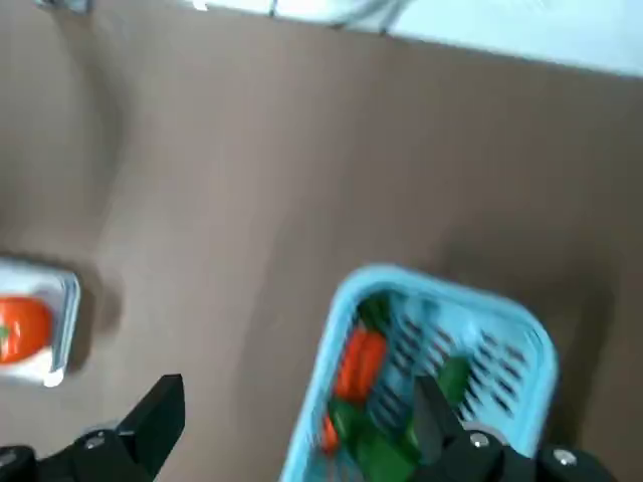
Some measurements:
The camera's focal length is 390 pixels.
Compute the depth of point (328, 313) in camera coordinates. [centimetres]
50.7 centimetres
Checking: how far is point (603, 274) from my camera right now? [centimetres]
48.0 centimetres
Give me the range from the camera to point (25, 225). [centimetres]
54.6 centimetres
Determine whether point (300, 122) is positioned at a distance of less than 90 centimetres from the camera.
Yep
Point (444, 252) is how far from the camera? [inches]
19.6 inches
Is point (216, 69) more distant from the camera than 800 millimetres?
Nope
